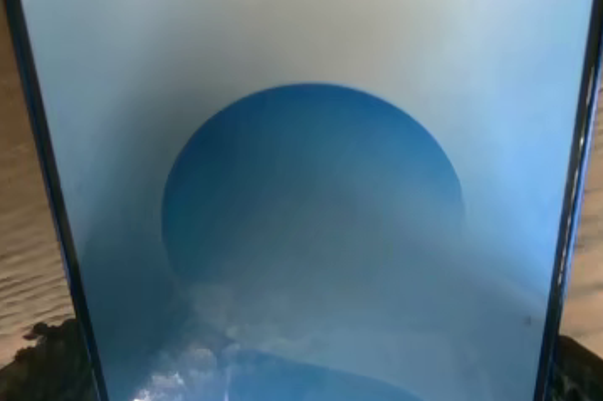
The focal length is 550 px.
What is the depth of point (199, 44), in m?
0.08
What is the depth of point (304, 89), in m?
0.08
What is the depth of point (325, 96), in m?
0.08
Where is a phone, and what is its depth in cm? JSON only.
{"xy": [308, 34], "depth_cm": 7.7}
